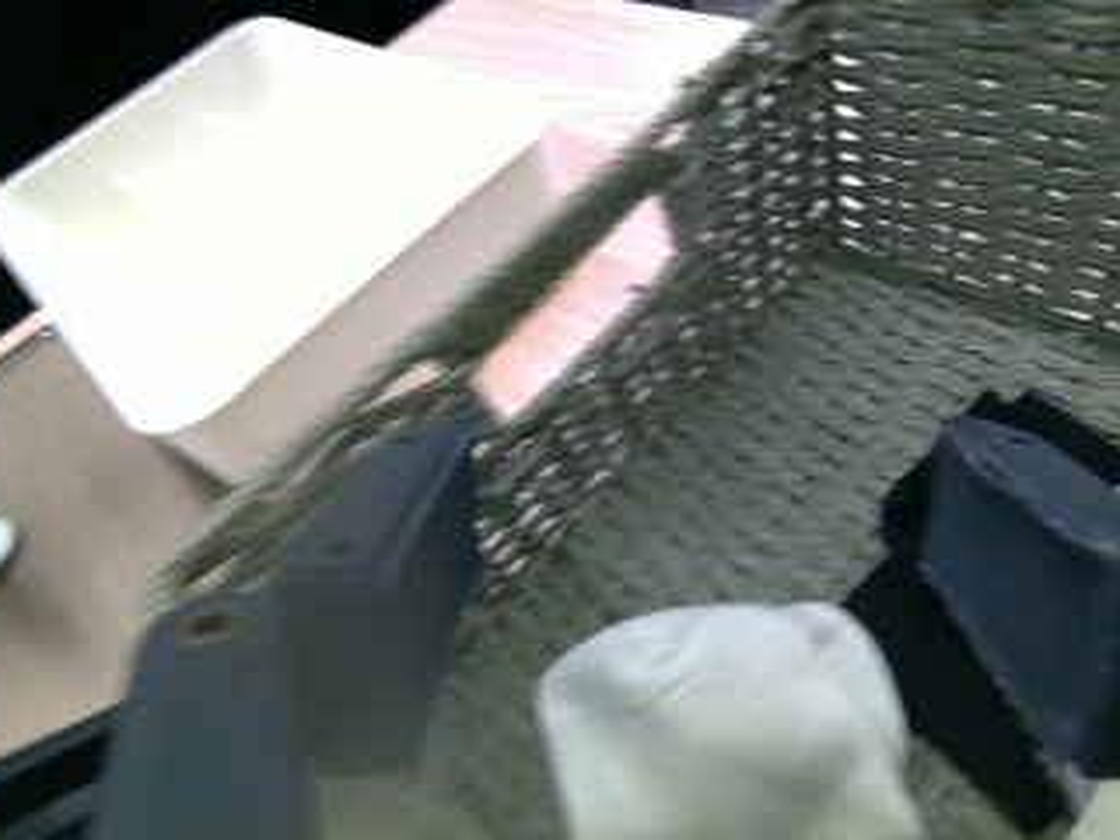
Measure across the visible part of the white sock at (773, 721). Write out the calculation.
Real size ~ 9.4 cm
Opposite edges: (540, 721), (904, 721)
Size in the image = 904 - 540 = 364 px
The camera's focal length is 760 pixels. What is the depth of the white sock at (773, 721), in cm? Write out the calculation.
Distance from the camera = focal length * real size / size in the image = 760 * 9.4 / 364 = 19.6 cm
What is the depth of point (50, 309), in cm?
32.1
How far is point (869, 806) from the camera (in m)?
0.184
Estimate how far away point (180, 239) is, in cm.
45.0
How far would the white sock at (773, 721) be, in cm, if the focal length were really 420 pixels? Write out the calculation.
Distance from the camera = focal length * real size / size in the image = 420 * 9.4 / 364 = 10.8 cm
